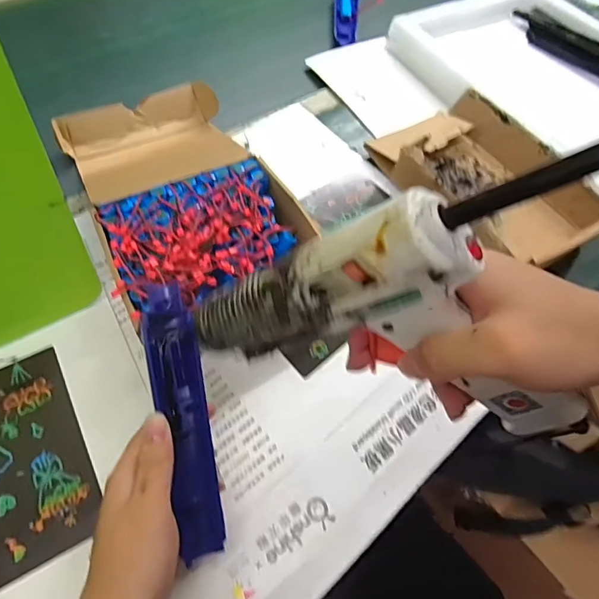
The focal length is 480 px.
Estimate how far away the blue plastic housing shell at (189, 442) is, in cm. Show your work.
Endpoints: (160, 286), (208, 556)
Actual size ≈ 18.2 cm
Size in pixels = sqrt((208 - 160)^2 + (556 - 286)^2) = 274 px
Depth = focal length * actual size / size in pixels = 480 * 18.2 / 274 = 31.9 cm
